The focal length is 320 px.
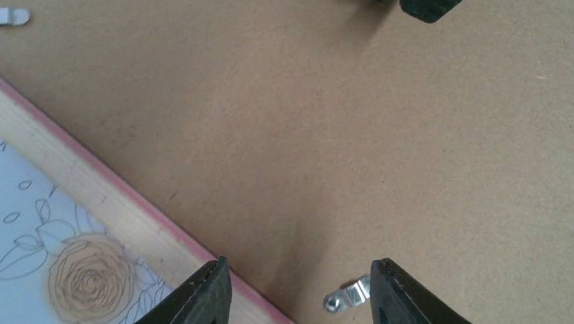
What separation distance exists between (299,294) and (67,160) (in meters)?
0.11

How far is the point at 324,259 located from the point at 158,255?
64 millimetres

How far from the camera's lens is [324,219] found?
0.13m

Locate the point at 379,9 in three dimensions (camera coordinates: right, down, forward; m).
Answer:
(0.041, -0.068, 0.139)

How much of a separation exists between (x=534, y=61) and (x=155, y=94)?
16.7cm

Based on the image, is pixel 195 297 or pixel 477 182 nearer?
pixel 195 297

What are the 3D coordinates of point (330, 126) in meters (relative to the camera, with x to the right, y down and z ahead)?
(0.019, -0.015, 0.133)

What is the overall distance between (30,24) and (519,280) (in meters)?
0.24

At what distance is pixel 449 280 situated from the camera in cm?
12.4

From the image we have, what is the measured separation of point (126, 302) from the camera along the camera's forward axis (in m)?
0.14

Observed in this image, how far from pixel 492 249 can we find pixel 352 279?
0.06 metres

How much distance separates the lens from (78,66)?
14.2cm

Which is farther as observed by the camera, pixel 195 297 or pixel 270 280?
pixel 270 280

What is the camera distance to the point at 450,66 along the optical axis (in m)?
0.14

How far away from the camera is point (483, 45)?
0.14m

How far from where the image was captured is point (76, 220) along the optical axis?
0.469 feet

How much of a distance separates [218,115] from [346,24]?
0.07 metres

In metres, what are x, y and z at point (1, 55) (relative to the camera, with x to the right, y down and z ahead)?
(-0.129, -0.048, 0.144)

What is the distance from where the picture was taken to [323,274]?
0.13 metres

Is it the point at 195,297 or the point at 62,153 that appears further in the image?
the point at 62,153

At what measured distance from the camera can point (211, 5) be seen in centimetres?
14.3
